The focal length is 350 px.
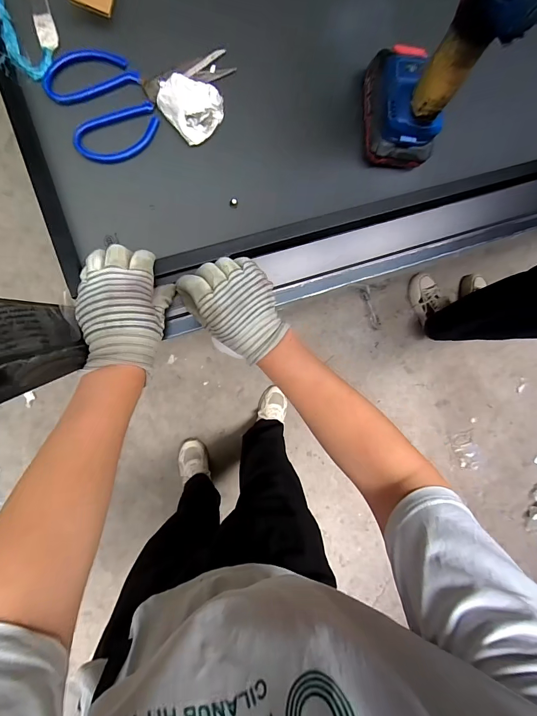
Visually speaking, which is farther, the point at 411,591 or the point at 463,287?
the point at 463,287

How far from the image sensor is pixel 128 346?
326 millimetres

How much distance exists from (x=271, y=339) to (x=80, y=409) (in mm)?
196

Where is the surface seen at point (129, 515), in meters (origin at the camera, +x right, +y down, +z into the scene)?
(-0.499, 0.567, 1.244)

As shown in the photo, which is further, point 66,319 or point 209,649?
point 66,319

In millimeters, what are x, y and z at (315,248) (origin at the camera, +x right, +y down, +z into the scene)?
(146, -339, 1066)

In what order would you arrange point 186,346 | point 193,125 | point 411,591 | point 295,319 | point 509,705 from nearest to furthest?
point 509,705, point 411,591, point 193,125, point 186,346, point 295,319

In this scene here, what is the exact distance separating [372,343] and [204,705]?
125.4cm

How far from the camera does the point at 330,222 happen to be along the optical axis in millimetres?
414

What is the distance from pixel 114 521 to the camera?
4.029ft

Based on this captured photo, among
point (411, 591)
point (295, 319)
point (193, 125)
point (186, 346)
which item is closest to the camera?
point (411, 591)

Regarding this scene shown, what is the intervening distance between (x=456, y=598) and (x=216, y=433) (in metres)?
1.125

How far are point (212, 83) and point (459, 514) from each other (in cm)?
51.1

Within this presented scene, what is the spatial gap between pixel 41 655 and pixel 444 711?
0.235m

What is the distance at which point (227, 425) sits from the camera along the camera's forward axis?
1303 millimetres

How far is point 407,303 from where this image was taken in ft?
4.467

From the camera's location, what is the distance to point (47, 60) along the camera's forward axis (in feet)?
1.210

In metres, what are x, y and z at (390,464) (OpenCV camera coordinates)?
(0.113, 0.099, 0.321)

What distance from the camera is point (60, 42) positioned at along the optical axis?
376 mm

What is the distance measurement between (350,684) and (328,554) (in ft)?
4.218

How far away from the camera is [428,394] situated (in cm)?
140.9

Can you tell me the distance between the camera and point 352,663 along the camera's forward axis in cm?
23.2

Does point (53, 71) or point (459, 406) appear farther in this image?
point (459, 406)
